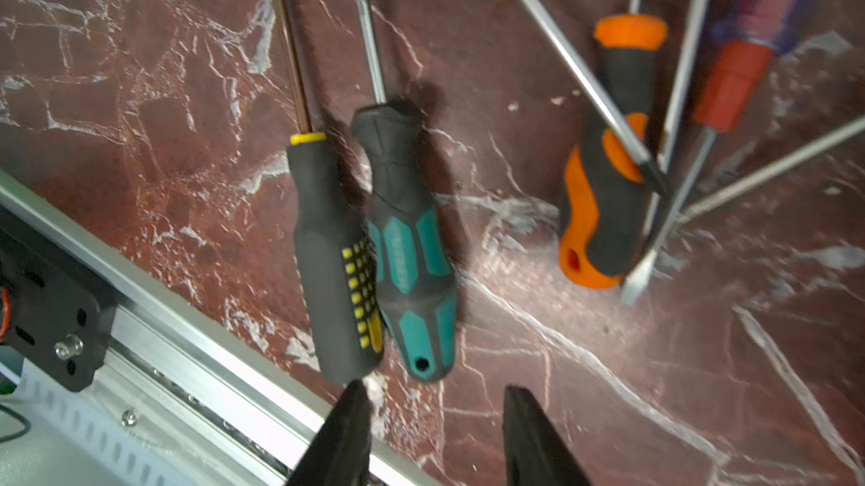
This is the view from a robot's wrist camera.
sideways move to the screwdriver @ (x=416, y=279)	0.8 cm left.
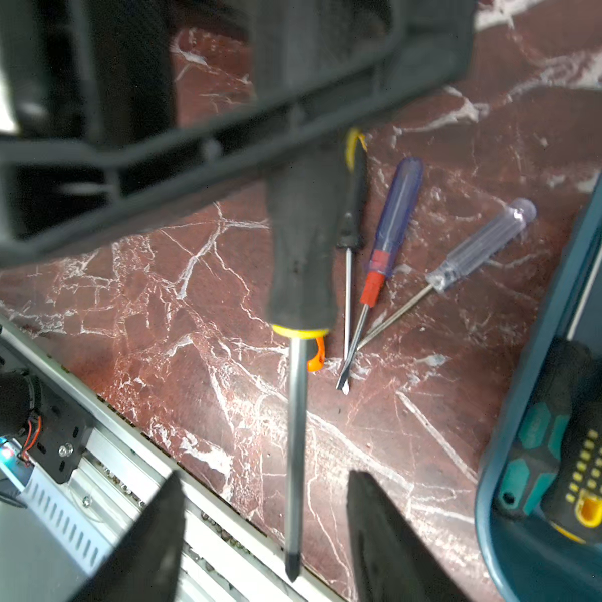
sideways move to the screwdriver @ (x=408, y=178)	10.1 cm right.
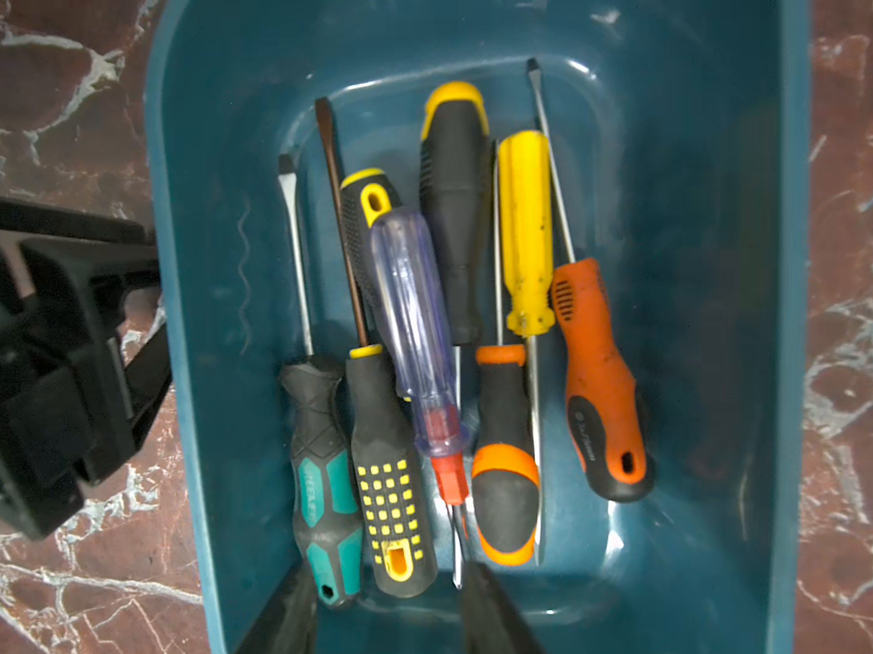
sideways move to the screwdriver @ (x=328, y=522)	2.3 cm left.
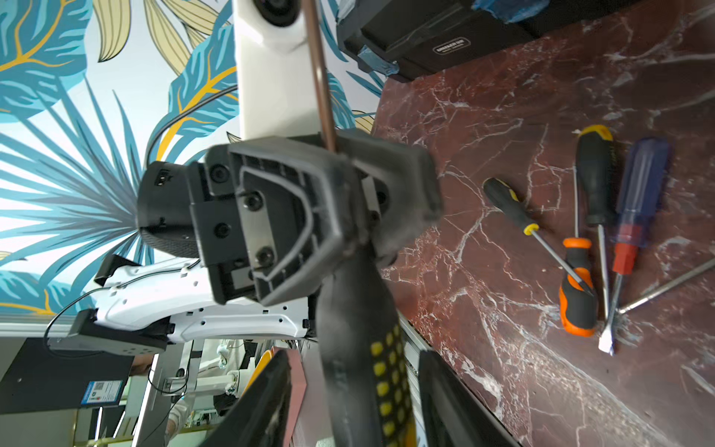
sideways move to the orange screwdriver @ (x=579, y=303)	19.4 cm right.
